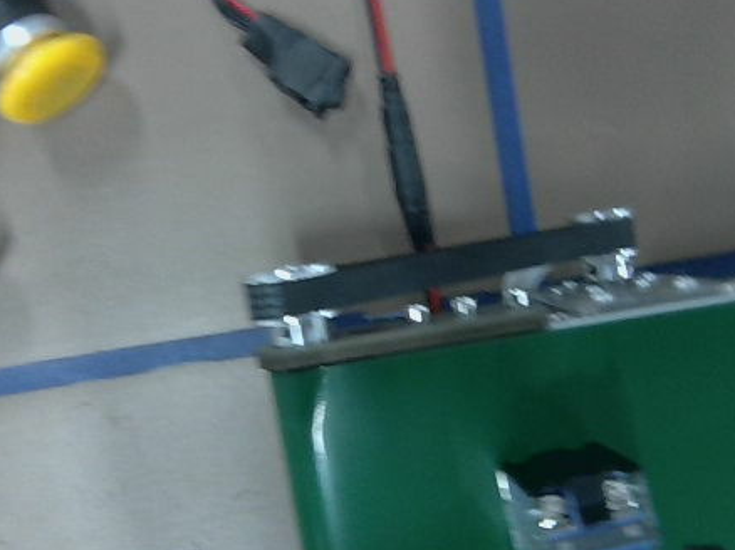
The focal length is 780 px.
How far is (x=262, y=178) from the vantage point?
27.8cm

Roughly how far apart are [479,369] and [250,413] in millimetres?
104

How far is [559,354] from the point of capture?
21.5 centimetres

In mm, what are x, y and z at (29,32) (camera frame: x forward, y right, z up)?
(244, -105, 75)

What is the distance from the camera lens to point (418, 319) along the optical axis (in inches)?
8.63

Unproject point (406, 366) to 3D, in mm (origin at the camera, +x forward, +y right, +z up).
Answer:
(212, 11, -25)

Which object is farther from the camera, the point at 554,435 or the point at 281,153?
the point at 281,153

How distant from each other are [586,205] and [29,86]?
19.2 cm

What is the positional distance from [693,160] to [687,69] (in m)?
0.033

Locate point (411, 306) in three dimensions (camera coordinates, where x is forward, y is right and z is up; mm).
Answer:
(222, 13, -9)

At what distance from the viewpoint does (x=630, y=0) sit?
27.9cm

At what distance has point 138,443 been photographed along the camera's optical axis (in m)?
0.283

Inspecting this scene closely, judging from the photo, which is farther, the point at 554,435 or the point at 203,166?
the point at 203,166

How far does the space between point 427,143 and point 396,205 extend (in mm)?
25

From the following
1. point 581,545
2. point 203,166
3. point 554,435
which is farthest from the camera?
point 203,166

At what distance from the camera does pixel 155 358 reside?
0.281 meters

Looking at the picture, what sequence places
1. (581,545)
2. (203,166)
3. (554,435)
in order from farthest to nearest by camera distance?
(203,166) > (554,435) > (581,545)

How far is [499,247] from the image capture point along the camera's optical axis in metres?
0.230

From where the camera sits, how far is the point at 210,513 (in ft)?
0.938

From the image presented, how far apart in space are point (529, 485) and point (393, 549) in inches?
1.72

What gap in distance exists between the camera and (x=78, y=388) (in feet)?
0.921

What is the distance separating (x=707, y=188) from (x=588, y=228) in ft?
0.247
